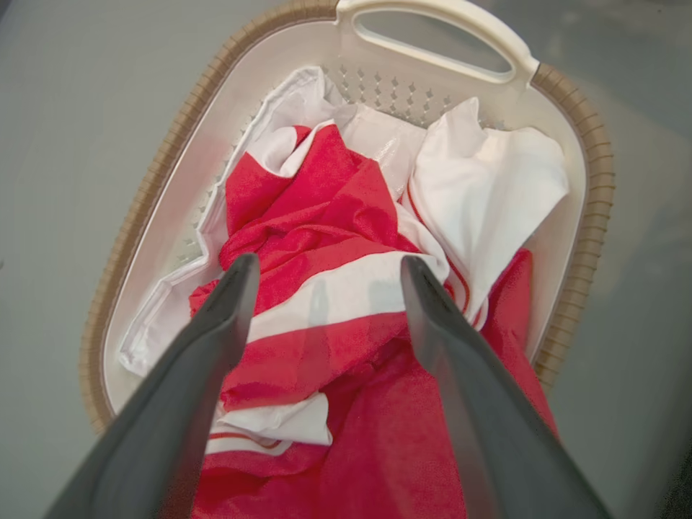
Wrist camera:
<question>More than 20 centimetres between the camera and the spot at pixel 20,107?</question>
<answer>Yes.</answer>
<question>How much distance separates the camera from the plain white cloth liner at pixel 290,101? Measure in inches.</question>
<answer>9.8 inches or so.</answer>
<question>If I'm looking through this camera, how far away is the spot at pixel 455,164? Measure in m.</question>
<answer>0.229 metres from the camera.</answer>
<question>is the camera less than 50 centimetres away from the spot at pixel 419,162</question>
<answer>Yes.</answer>
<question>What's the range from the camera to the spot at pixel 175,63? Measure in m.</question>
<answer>I'd estimate 0.370 metres.</answer>
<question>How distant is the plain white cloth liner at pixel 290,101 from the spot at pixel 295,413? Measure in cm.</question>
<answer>Just about 21.0 centimetres.</answer>
